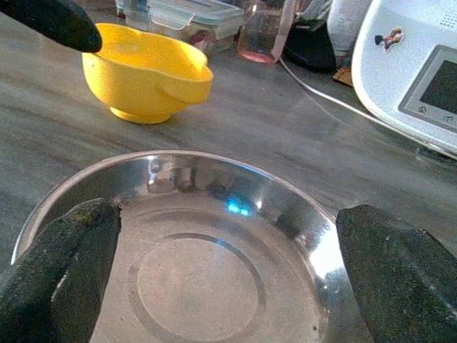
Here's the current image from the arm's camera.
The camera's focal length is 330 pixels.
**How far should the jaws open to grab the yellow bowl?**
~3.9 inches

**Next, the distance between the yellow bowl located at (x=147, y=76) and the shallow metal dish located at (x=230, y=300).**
~6.6 inches

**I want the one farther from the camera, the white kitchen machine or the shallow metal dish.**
The white kitchen machine

